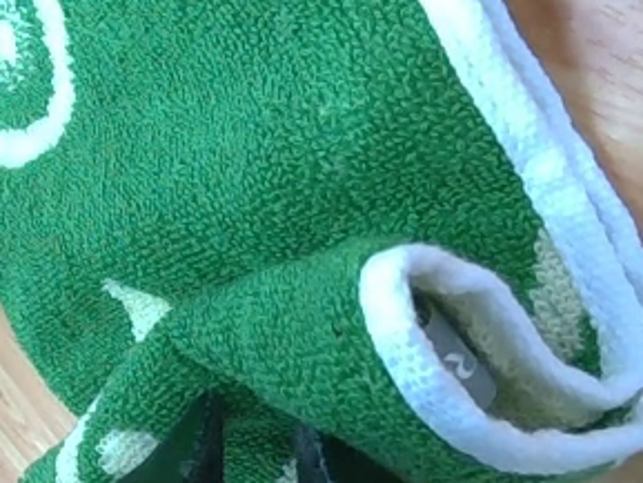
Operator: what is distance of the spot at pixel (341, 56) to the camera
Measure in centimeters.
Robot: 12 cm
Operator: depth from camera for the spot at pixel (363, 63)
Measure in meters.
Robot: 0.11 m
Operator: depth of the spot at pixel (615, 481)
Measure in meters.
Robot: 0.12 m
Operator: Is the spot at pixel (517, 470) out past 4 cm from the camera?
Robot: Yes
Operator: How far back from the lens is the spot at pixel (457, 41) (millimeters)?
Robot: 107 mm
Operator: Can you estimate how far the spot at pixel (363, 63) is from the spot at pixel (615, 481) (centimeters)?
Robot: 7 cm
